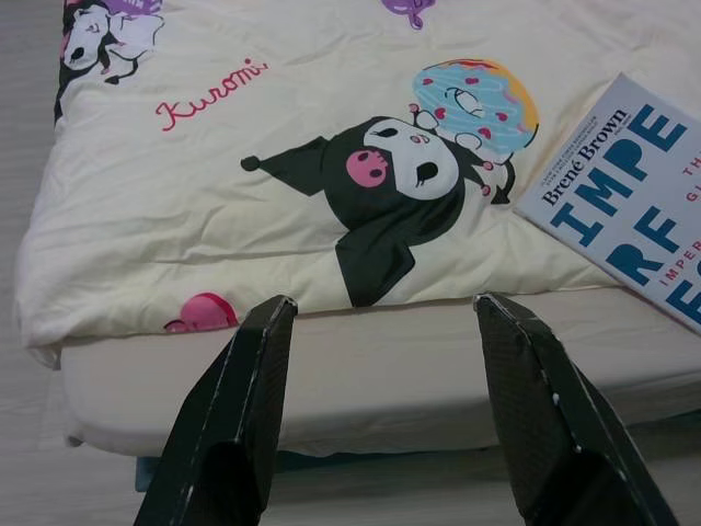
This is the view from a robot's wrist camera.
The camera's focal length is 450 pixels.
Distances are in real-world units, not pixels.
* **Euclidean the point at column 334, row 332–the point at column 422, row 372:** 84 mm
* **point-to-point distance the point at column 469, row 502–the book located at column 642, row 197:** 542 mm
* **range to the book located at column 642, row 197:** 392 mm
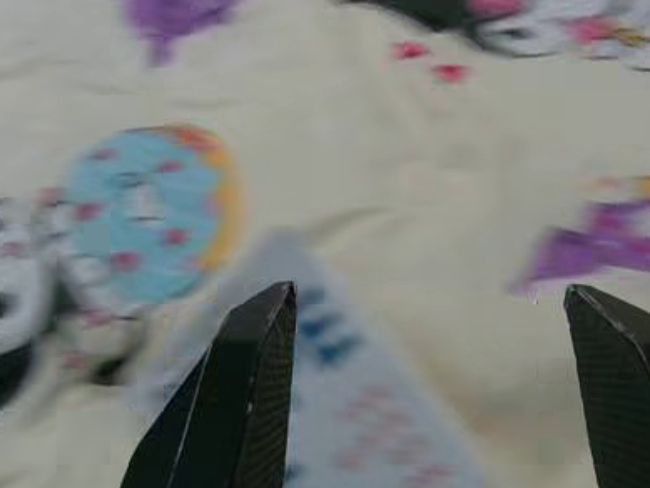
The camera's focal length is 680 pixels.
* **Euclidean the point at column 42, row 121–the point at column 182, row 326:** 197 mm
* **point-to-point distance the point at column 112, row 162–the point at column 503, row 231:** 259 mm
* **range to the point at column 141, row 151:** 469 mm
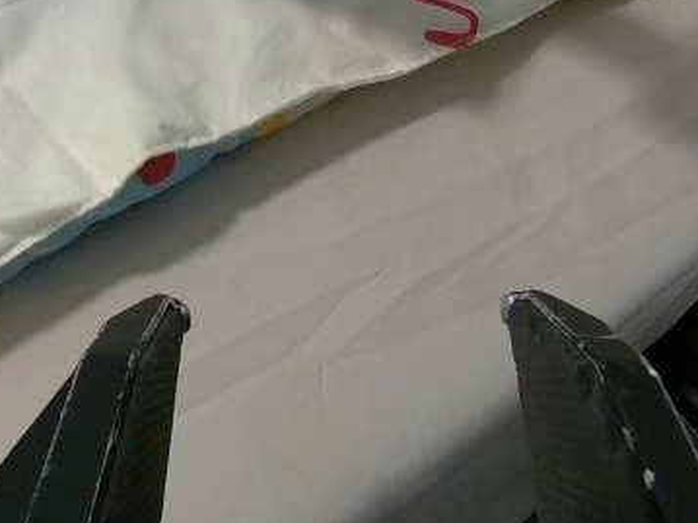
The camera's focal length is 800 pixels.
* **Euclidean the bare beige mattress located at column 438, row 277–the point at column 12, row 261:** 124 mm
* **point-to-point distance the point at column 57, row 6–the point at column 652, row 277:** 212 mm
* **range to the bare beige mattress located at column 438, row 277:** 248 mm
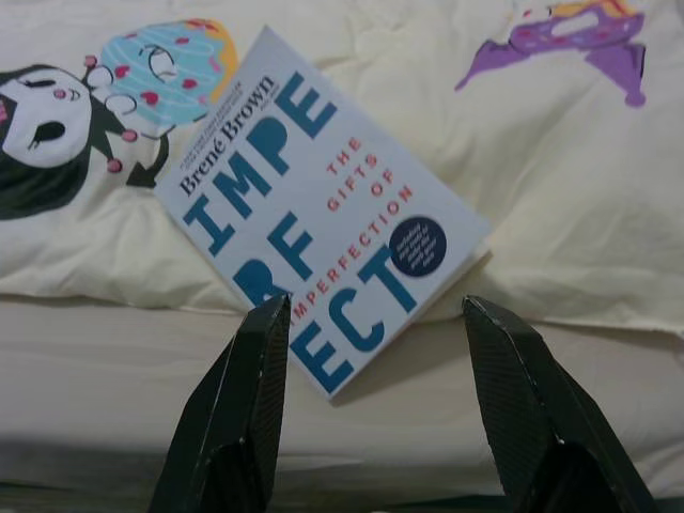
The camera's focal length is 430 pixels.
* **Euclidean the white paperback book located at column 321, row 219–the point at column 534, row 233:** 130 mm
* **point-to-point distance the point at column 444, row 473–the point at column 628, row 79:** 277 mm
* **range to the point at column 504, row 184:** 273 mm
